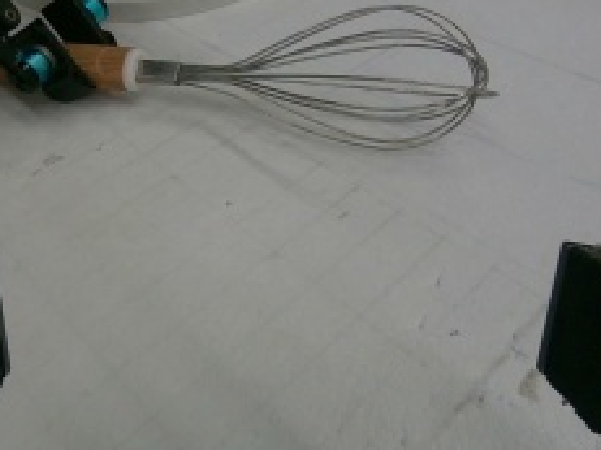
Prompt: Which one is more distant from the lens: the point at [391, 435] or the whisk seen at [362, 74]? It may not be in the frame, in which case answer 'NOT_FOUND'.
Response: whisk seen at [362, 74]

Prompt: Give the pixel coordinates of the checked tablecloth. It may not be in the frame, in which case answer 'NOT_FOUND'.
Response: NOT_FOUND

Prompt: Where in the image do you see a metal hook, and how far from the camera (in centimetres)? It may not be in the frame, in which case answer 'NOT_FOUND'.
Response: NOT_FOUND

